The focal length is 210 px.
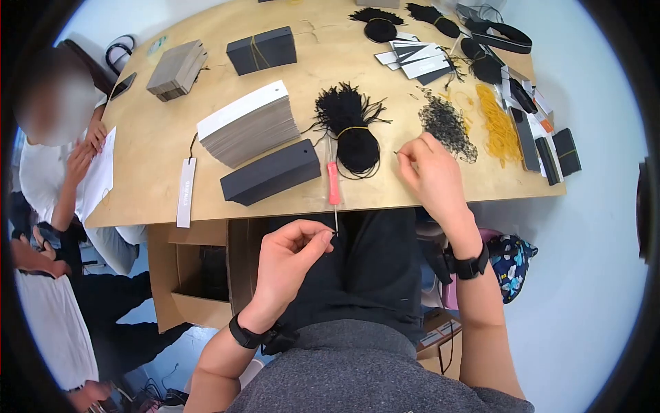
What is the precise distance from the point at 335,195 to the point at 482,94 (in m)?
0.419

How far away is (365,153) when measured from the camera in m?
0.312

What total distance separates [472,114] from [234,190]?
45.7 centimetres

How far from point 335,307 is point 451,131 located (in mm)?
417

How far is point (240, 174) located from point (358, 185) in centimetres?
16.9

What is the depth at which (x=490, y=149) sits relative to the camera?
1.066 ft

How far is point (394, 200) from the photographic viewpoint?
31.5 centimetres

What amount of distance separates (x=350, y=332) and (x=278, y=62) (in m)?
0.530

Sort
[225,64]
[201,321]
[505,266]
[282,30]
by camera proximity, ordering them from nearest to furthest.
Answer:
1. [282,30]
2. [225,64]
3. [505,266]
4. [201,321]

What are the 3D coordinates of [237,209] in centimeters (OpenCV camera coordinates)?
(-15.2, -0.4, 31.8)

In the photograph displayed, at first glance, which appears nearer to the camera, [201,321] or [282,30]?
[282,30]

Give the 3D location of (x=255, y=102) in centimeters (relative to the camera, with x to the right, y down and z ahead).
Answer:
(-9.1, -13.0, 21.7)

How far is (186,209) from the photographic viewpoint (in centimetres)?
30.6

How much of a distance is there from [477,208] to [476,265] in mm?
823

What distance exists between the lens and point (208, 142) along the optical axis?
0.225 metres

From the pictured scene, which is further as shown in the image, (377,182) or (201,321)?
(201,321)

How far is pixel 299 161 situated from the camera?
0.803ft

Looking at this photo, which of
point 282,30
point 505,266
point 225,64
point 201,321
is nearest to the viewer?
point 282,30

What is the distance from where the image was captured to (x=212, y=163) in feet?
1.057

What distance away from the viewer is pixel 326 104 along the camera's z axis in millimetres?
330

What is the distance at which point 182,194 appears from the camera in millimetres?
309

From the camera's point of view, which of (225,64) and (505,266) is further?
(505,266)

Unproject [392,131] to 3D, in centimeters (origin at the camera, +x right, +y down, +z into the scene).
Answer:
(10.2, -13.2, 32.5)
